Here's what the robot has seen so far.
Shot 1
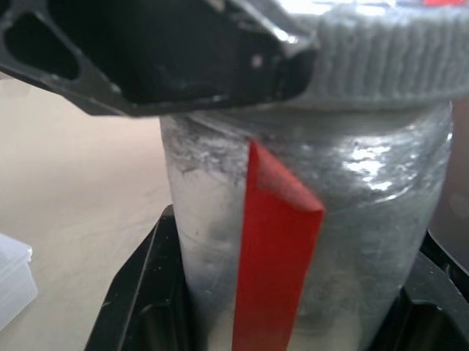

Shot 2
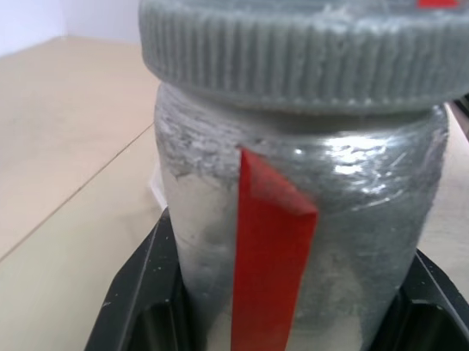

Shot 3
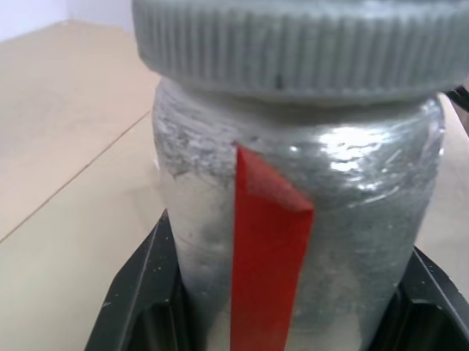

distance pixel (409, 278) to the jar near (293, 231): 1 in
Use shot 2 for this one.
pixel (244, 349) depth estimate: 2 in
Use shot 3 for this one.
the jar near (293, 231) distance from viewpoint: 2 in
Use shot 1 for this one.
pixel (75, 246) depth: 11 in
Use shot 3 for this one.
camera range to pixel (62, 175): 11 in
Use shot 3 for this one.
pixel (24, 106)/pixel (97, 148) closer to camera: pixel (97, 148)
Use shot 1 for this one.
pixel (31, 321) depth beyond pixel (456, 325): 7 in
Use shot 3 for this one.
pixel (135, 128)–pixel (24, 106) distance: 6 in
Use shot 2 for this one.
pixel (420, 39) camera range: 2 in
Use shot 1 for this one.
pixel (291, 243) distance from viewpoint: 2 in
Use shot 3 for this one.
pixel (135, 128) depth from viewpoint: 13 in
